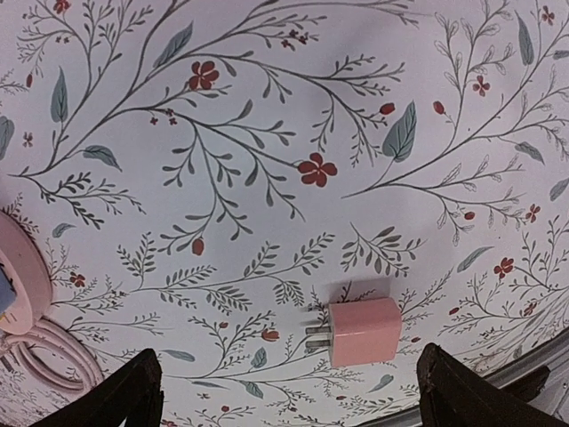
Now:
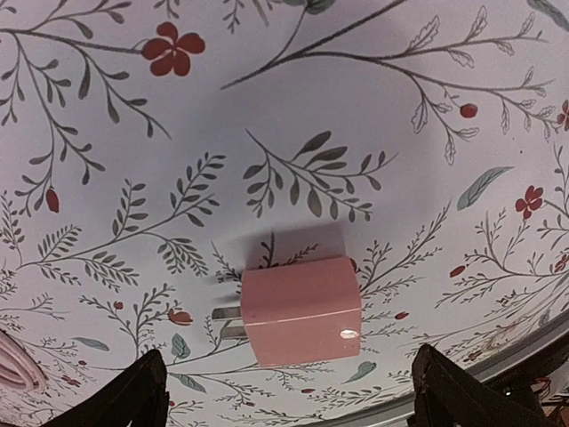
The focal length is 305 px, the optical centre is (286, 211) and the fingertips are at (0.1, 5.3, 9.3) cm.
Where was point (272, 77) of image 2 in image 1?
[370, 195]
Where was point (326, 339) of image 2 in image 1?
[378, 347]
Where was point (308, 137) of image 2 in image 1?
[382, 229]
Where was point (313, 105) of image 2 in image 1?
[388, 212]
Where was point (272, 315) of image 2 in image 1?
[352, 329]
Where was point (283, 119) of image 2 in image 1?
[371, 218]
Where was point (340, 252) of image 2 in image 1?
[386, 294]
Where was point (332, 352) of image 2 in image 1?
[379, 357]
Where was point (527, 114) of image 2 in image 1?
[505, 215]
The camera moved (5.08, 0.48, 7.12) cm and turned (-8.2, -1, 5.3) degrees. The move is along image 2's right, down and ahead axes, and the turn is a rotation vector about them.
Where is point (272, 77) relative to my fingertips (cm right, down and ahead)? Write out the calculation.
Same point in image 1: (370, 195)
Lens distortion: small
With the camera's turn undone = (370, 195) rotated by (8.2, 1, -5.3) degrees = (374, 142)
Parallax in x = 374 - 272 = 102 px
Pixels from centre = 374 - 286 = 88 px
Depth = (focal length * move right - pixels from centre * move ahead) / parallax = (305 * 5.08 - 88 * 7.12) / 102 = (1549.4 - 626.56) / 102 = 922.84 / 102 = 9.0 cm
Right of the camera: about -0.4 cm
Down from the camera: about -4.3 cm
Offset = (right, down, depth) - fingertips = (-0.4, -4.3, 9.0) - (0.1, 5.3, 9.3) = (-0.5, -9.6, -0.3) cm
If I closed now, would that point be between the fingertips? no
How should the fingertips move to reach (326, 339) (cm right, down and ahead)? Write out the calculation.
Same point in image 1: (378, 347)
Lens distortion: too large to triangulate
Estimated depth: about 10.6 cm
Right of the camera: about 1.5 cm
Down from the camera: about 4.8 cm
Offset = (right, down, depth) - fingertips = (1.5, 4.8, 10.6) - (0.1, 5.3, 9.3) = (1.4, -0.5, 1.3) cm
If I closed now, would that point be between the fingertips? maybe
